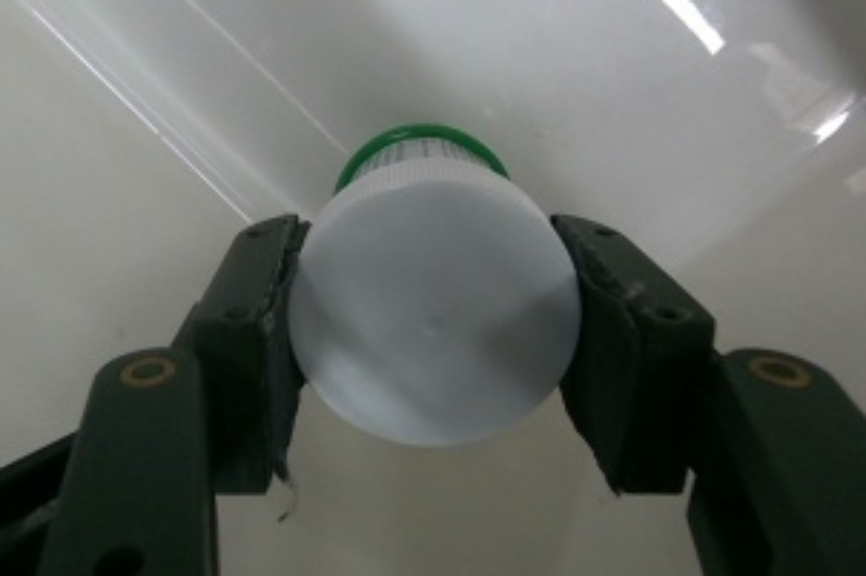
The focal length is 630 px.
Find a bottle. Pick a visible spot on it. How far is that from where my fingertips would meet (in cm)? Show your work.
Where the fingertips would meet: pixel (423, 268), depth ≈ 11.2 cm
Bottle: pixel (428, 305), depth ≈ 8.5 cm
Ahead = object depth - fingertip depth = 8.5 - 11.2 = -2.7 cm
Right of the fingertips ≈ -0.1 cm
Down from the fingertips ≈ 0.3 cm
Straight-line distance = sqrt(ahead^2 + right^2 + down^2) = sqrt((-2.7)^2 + (-0.1)^2 + 0.3^2) = 2.7 cm
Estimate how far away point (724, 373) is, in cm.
6.8
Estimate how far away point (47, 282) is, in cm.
11.8
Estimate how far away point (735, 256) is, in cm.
14.6
